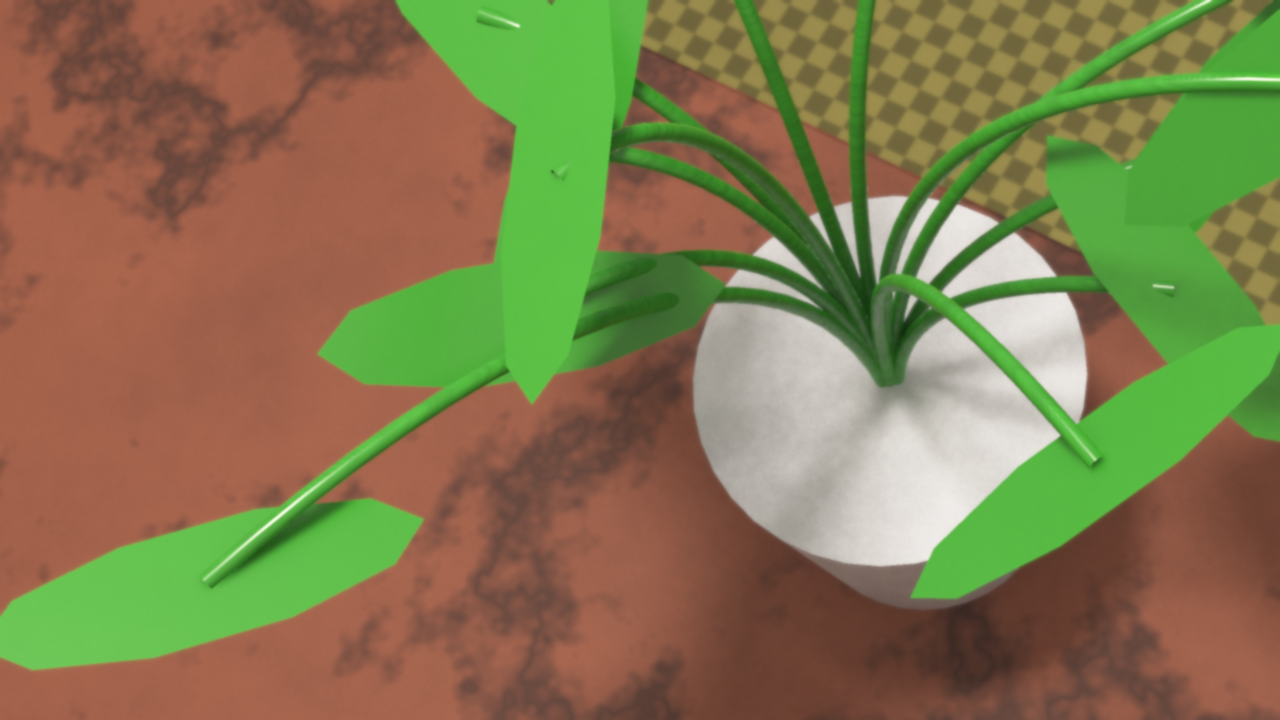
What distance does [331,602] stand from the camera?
0.880 m

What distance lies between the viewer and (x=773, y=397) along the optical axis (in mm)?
773

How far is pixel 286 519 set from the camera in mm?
590

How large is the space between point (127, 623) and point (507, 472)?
30.9cm

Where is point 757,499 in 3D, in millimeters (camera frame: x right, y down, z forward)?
(31, 37, 764)

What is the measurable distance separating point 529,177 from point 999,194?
1.064m

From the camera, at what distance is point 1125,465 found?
1.872ft

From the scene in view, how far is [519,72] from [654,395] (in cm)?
25.5

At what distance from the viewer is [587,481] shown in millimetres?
878

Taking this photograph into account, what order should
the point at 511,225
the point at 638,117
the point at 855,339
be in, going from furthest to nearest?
the point at 638,117, the point at 855,339, the point at 511,225

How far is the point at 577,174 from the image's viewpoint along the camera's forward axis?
22.22 inches

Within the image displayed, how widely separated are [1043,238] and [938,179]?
244mm

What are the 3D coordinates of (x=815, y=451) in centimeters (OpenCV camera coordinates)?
(4.6, 2.4, 76.5)

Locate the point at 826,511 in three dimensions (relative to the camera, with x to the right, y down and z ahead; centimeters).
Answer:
(4.9, 4.0, 75.9)

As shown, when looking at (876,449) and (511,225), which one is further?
(876,449)

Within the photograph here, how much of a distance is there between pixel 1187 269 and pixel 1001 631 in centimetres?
18.9

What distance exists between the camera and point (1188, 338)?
0.671 metres

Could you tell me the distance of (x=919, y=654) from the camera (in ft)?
2.748

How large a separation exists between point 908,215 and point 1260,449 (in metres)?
0.222

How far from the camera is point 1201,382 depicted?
1.874 feet

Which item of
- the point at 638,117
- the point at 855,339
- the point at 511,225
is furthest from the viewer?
the point at 638,117

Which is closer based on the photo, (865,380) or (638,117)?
(865,380)
